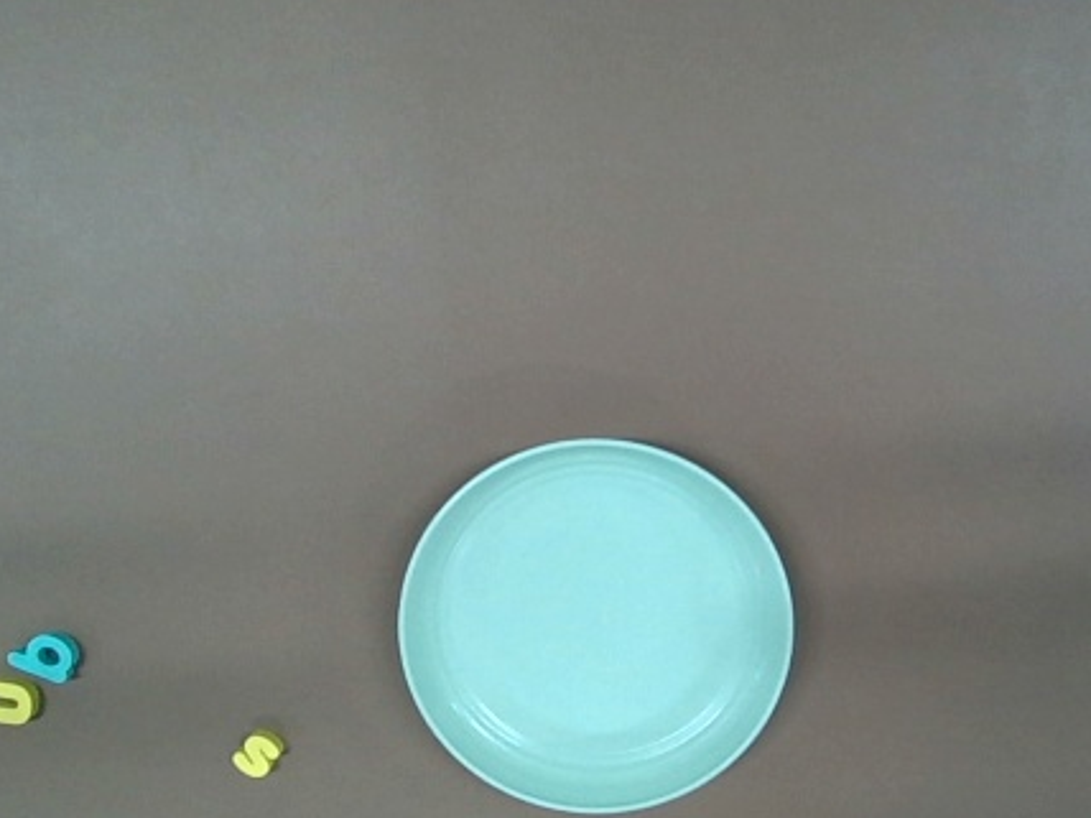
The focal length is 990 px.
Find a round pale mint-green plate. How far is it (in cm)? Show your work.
Position in the image: (595, 597)
Edges: (398, 625), (791, 625)
Apparent size = 791 - 398 = 393 px
True size: about 19.7 cm
Distance from the camera = focal length * true size / apparent size = 990 * 19.7 / 393 = 49.6 cm
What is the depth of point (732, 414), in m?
0.49
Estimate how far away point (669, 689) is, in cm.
52.3
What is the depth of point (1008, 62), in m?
0.46
